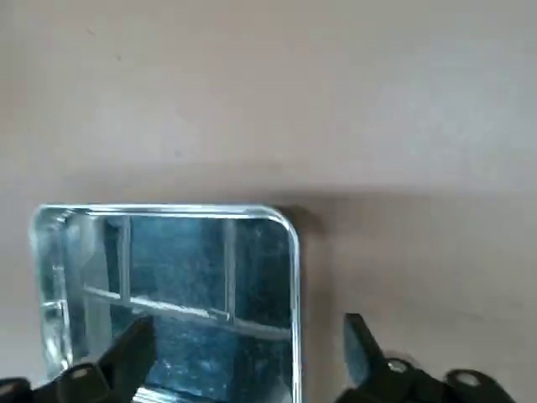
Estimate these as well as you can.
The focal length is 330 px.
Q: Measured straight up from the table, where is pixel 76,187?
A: Roughly 0.0 cm
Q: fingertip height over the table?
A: Roughly 9.6 cm
